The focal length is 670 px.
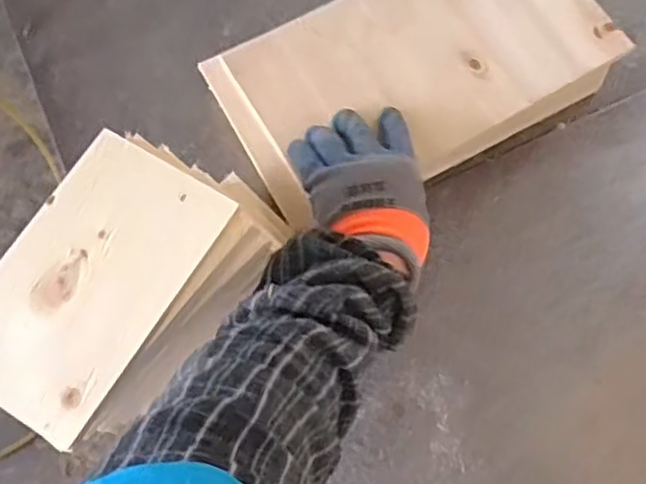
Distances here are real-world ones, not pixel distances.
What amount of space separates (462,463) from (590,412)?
0.12 metres

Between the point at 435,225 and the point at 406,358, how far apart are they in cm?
13.3

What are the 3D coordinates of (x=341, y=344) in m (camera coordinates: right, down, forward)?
(0.012, 0.059, 0.382)

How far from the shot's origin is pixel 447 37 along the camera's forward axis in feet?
2.11

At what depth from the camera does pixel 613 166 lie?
633 mm

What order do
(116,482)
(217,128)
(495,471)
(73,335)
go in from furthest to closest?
(217,128), (495,471), (73,335), (116,482)

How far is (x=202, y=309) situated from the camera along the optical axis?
48.0cm

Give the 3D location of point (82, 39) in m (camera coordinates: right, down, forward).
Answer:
(-0.252, -0.215, 0.749)

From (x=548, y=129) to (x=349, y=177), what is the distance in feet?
0.83

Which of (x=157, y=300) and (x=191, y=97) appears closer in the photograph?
(x=157, y=300)

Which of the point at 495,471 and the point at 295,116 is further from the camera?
the point at 295,116

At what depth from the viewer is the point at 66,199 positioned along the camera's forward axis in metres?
0.47

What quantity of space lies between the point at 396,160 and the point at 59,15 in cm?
46.0

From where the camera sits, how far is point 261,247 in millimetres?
488

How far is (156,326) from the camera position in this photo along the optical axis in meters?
0.44

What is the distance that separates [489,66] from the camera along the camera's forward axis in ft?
2.06

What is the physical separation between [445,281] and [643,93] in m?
0.30

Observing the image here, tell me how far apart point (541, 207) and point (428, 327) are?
0.536 ft

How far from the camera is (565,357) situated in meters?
0.56

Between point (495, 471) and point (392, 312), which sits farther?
point (495, 471)

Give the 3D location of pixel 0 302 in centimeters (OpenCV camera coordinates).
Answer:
(-20.3, 3.9, 44.9)

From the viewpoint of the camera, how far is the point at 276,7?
2.510 ft

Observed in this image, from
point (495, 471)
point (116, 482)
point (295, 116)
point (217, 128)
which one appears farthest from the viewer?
point (217, 128)
